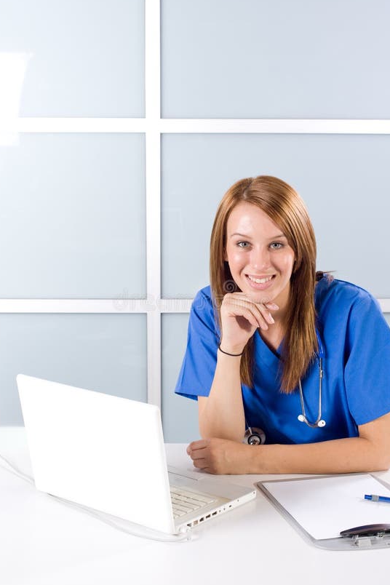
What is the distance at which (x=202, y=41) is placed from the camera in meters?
2.76

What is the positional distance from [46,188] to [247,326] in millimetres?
1551

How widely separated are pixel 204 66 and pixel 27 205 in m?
0.91

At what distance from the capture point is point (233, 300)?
155 cm

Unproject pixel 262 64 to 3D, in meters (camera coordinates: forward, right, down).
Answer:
(2.79, 0.27, -0.92)

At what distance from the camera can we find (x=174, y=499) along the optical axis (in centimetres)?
112

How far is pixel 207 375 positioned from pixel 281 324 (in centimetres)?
21

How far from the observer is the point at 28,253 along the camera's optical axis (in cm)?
284

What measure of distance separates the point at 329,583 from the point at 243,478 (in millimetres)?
422

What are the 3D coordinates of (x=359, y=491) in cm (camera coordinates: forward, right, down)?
(117, 28, 34)

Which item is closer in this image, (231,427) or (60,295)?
(231,427)

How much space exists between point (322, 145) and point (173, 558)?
2216mm

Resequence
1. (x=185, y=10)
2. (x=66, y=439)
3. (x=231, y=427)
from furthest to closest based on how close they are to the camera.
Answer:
(x=185, y=10)
(x=231, y=427)
(x=66, y=439)

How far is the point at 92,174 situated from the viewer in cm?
281

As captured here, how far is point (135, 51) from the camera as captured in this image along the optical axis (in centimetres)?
276

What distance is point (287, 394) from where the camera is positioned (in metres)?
1.52

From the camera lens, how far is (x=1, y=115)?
2.78m

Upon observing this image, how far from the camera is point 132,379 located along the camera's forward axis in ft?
9.47

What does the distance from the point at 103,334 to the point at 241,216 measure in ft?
4.70

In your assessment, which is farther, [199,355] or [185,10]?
[185,10]

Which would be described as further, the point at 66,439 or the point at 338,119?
the point at 338,119

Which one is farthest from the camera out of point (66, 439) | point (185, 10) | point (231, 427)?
point (185, 10)

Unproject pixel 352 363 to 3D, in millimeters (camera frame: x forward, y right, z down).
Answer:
(1471, 336, 151)
